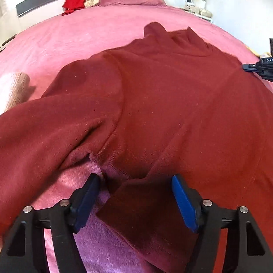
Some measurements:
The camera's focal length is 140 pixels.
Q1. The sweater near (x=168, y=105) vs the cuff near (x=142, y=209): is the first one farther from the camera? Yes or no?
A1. yes

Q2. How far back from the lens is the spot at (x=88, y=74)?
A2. 15.7cm

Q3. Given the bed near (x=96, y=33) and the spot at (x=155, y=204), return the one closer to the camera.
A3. the spot at (x=155, y=204)

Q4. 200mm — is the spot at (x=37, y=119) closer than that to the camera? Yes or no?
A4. yes

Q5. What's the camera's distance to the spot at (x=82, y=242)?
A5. 8.7cm

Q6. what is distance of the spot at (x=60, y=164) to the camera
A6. 11.4cm

